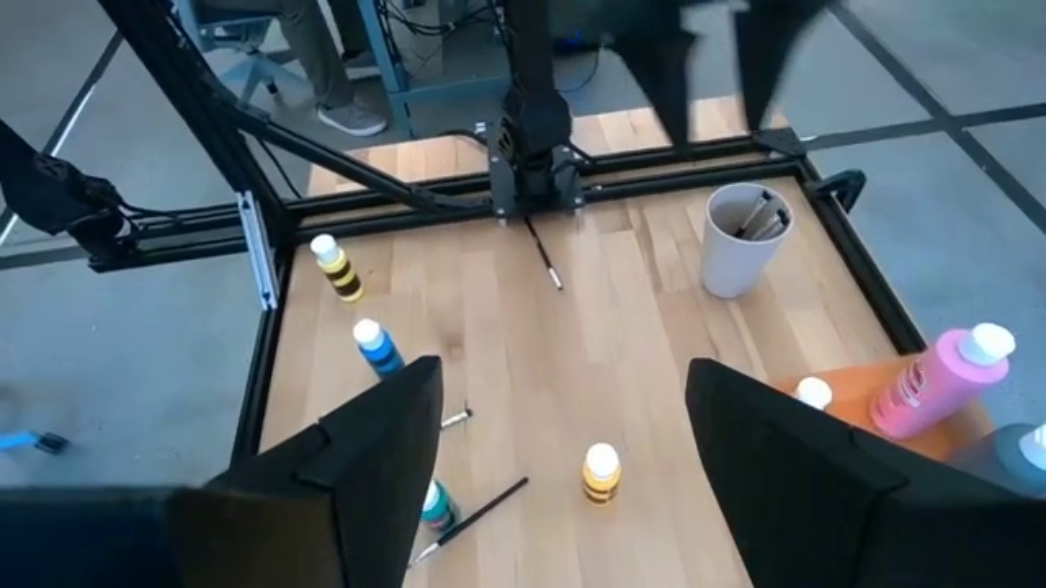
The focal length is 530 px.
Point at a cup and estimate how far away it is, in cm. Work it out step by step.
Position in the image: (736, 255)
Endpoints: (742, 293), (753, 183)
Size in pixels = sqrt((753 - 742)**2 + (293 - 183)**2) = 111 px
True size ~ 12.6 cm
Depth = focal length * true size / size in pixels = 530 * 12.6 / 111 = 60.2 cm
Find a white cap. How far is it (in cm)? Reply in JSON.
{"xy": [989, 343], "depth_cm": 41.0}
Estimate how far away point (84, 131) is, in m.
2.439
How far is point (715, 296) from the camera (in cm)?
64.2
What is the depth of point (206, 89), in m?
0.560
